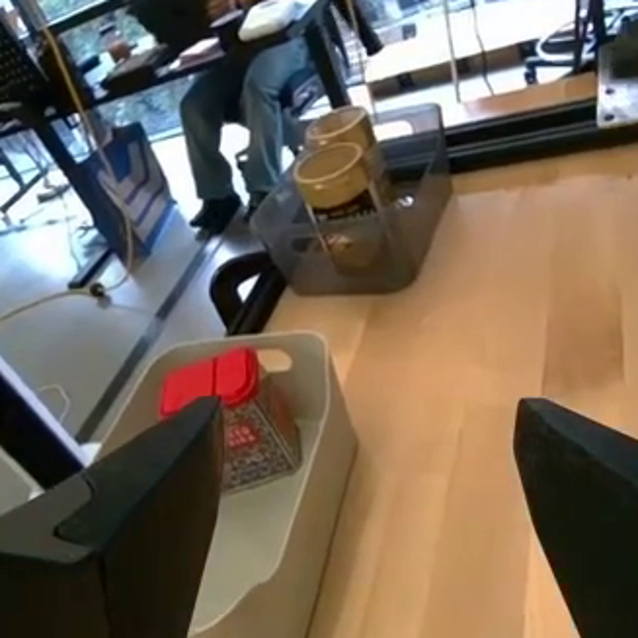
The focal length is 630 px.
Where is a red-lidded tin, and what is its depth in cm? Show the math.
Pixel: (231, 377)
Edges: (195, 363), (265, 480)
Apparent size = √((265 - 195)² + (480 - 363)²) = 136 px
Actual size ≈ 9.2 cm
Distance = focal length · actual size / apparent size = 630 · 9.2 / 136 = 42.6 cm
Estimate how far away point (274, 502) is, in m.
0.414
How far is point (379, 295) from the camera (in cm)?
54.2
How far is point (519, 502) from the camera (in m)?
0.348
